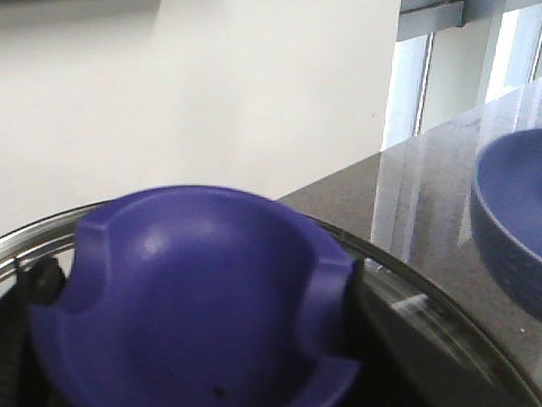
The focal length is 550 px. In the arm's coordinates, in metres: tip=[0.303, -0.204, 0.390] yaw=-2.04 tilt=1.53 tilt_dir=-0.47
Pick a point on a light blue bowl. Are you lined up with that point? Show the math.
Light blue bowl: pixel (513, 187)
Where the gripper would land if it went straight down: (192, 301)
Gap right in the picture: about 0.206 m
Gap up in the picture: about 0.226 m
Picture right, in the arm's axes = (cos(yaw), sin(yaw)) = (cos(-2.04), sin(-2.04)) = (-0.452, -0.892)
Picture up, in the arm's axes = (-sin(yaw), cos(yaw)) = (0.892, -0.452)
Move = gap right * picture right + gap up * picture up = 0.206 * (-0.452, -0.892) + 0.226 * (0.892, -0.452) = (0.108, -0.286) m
Goal = tip + move = (0.303, -0.204) + (0.108, -0.286) = (0.411, -0.490) m
Distance to move = sqrt(0.108^2 + (-0.286)^2) = 0.306 m
Lined up (within 0.02 m)? 0.306 >= 0.02, so no
